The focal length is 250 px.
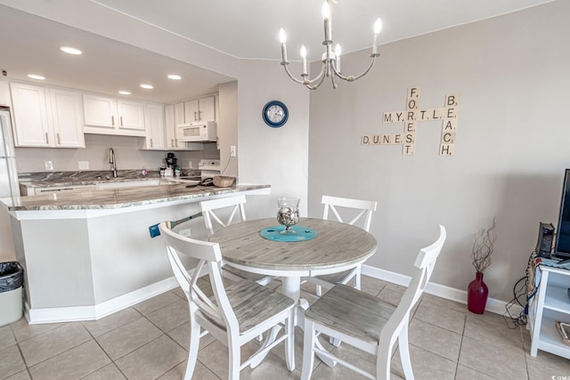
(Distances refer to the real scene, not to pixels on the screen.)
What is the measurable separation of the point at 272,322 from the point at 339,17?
7.38 ft

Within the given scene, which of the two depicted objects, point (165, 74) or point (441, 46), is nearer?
point (441, 46)

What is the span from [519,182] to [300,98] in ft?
7.34

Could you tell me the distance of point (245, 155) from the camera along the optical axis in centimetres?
306

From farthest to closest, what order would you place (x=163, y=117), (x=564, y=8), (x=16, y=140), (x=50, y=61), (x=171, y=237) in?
1. (x=163, y=117)
2. (x=16, y=140)
3. (x=50, y=61)
4. (x=564, y=8)
5. (x=171, y=237)

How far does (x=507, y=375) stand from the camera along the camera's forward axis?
150cm

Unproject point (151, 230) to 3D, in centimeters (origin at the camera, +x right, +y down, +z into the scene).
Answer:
(-118, 36, 223)

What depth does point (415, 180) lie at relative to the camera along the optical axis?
2.43m

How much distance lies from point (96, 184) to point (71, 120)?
3.19 feet

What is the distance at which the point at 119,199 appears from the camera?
2.02 metres

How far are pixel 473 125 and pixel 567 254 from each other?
111 cm

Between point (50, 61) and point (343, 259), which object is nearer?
point (343, 259)

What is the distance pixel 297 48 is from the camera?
2.62 metres

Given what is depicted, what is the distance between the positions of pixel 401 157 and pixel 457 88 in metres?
0.72

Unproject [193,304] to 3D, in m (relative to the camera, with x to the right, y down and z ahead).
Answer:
(-0.48, 0.61, 1.33)

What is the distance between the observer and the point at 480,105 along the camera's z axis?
208 centimetres

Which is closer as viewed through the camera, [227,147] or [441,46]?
[441,46]

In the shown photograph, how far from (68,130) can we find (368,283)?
176 inches

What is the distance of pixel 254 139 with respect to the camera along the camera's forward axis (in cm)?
305

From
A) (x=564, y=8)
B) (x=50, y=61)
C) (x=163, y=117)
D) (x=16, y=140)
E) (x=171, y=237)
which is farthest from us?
(x=163, y=117)

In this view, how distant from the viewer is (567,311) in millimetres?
1545

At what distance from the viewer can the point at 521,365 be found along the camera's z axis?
1580 millimetres

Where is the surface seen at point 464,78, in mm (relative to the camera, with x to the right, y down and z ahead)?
(1519, -942, 2123)
